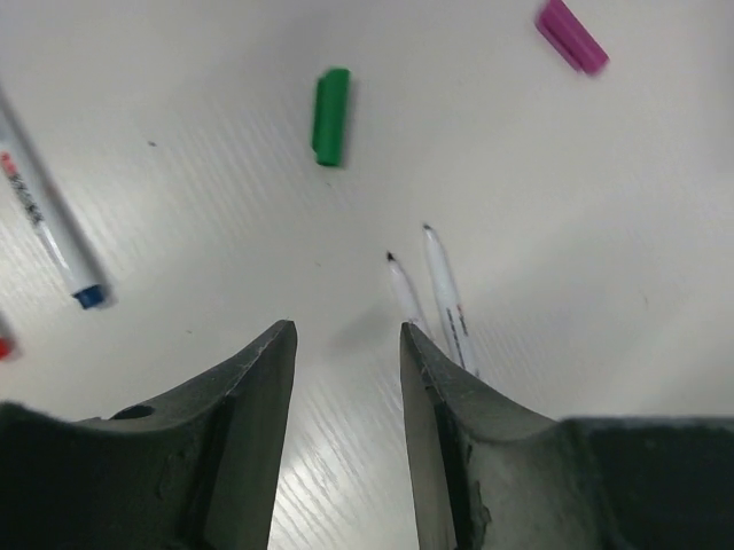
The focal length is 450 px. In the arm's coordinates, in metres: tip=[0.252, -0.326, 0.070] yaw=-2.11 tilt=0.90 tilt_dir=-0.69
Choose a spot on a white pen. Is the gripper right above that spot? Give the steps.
White pen: at (444, 287)
Going straight down, the gripper lands at: (347, 321)
Gap right in the picture ≈ 0.044 m
Gap up in the picture ≈ 0.016 m
Picture right, in the arm's axes = (cos(yaw), sin(yaw)) = (cos(-2.11), sin(-2.11)) = (-0.513, -0.858)
Picture up, in the arm's axes = (-sin(yaw), cos(yaw)) = (0.858, -0.513)
Move = gap right · picture right + gap up · picture up = 0.044 · (-0.513, -0.858) + 0.016 · (0.858, -0.513) = (-0.009, -0.046) m
New position = tip + move = (0.252, -0.326) + (-0.009, -0.046) = (0.243, -0.372) m
Distance to move = √((-0.009)² + (-0.046)²) = 0.047 m
Lined up (within 0.02 m)? 0.047 ≥ 0.02, so no
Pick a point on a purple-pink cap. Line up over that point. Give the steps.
Purple-pink cap: at (556, 23)
Going straight down, the gripper lands at: (347, 321)
Gap right in the picture ≈ 0.097 m
Gap up in the picture ≈ 0.141 m
Picture right, in the arm's axes = (cos(yaw), sin(yaw)) = (cos(-2.11), sin(-2.11)) = (-0.513, -0.858)
Picture up, in the arm's axes = (-sin(yaw), cos(yaw)) = (0.858, -0.513)
Move = gap right · picture right + gap up · picture up = 0.097 · (-0.513, -0.858) + 0.141 · (0.858, -0.513) = (0.071, -0.156) m
New position = tip + move = (0.252, -0.326) + (0.071, -0.156) = (0.323, -0.482) m
Distance to move = √(0.071² + (-0.156)²) = 0.171 m
Lined up already (within 0.02 m)? 0.171 ≥ 0.02, so no
